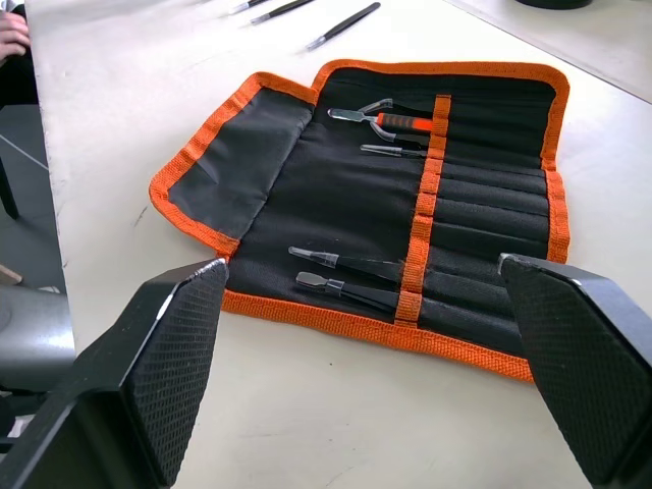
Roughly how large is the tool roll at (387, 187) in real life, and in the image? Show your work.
Physical span ~ 20.3 cm
Endpoints: (190, 142), (568, 230)
Apparent span = sqrt((568 - 190)**2 + (230 - 142)**2) = 388 px
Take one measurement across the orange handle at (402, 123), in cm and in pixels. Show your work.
Physical span ~ 3.5 cm
Endpoints: (376, 120), (431, 127)
Apparent span = sqrt((431 - 376)**2 + (127 - 120)**2) = 55 px
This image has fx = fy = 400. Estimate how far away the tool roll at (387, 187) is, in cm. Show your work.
Distance = focal length * physical span / apparent span = 400 * 20.3 / 388 = 20.9 cm
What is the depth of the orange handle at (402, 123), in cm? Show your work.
Distance = focal length * physical span / apparent span = 400 * 3.5 / 55 = 25.5 cm
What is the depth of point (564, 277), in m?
0.076
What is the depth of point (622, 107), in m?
0.260
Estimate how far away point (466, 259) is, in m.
0.186
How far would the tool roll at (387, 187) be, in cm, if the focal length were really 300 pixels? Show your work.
Distance = focal length * physical span / apparent span = 300 * 20.3 / 388 = 15.7 cm
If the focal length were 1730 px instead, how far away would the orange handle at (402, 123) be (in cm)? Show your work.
Distance = focal length * physical span / apparent span = 1730 * 3.5 / 55 = 110.1 cm
